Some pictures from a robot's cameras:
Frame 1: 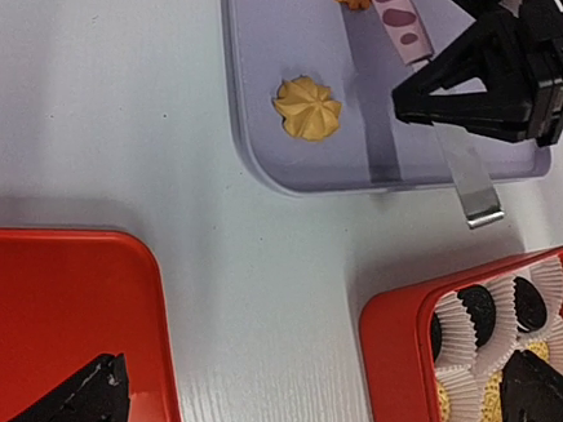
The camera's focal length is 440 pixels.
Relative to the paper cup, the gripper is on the left.
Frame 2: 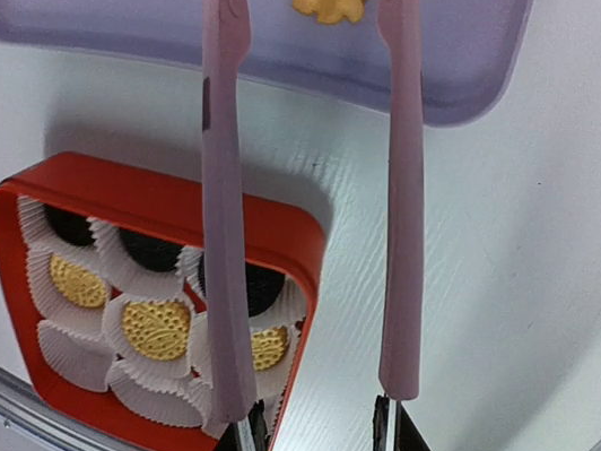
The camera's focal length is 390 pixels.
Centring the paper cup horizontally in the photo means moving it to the right.
